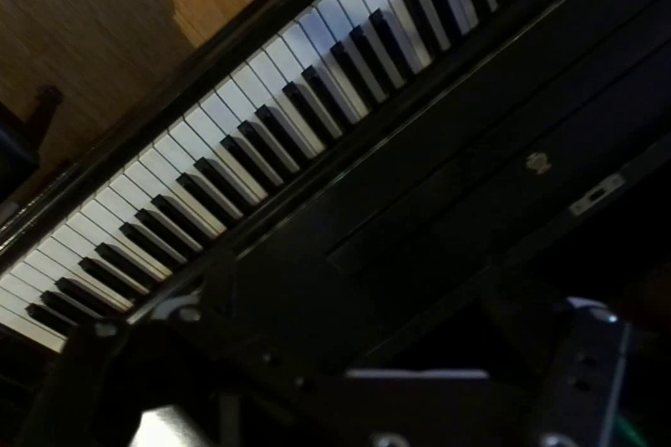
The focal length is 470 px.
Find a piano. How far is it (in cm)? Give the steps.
Position in the image: (396, 134)
Opposite edges: (239, 16), (306, 355)
Size in the image = √((306 - 239)² + (355 - 16)²) = 346 px
Actual size ≈ 40.4 cm
Distance = focal length · actual size / size in the image = 470 · 40.4 / 346 = 54.9 cm
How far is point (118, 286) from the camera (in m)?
0.612
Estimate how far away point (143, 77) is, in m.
1.199
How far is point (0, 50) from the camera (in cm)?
110.2
